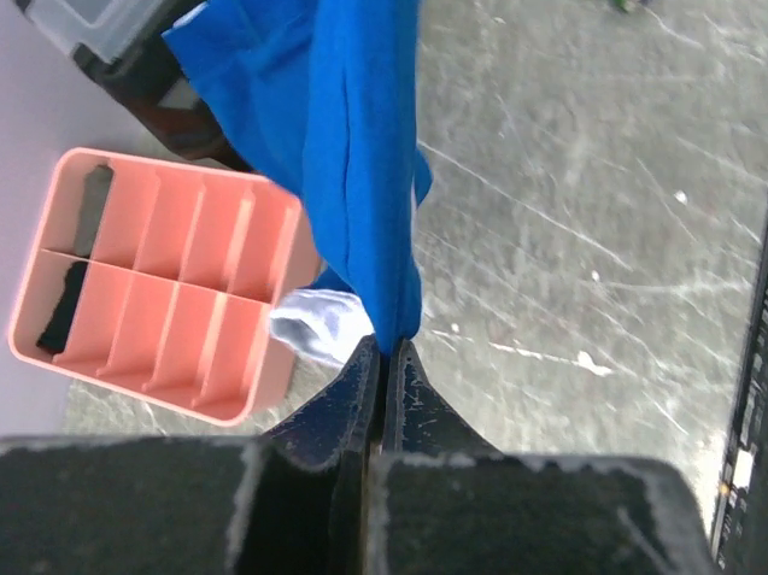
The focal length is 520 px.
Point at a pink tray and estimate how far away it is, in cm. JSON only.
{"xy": [203, 252], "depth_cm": 55.2}
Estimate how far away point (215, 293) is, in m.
0.55
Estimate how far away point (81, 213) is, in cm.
58.7
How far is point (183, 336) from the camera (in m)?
0.55
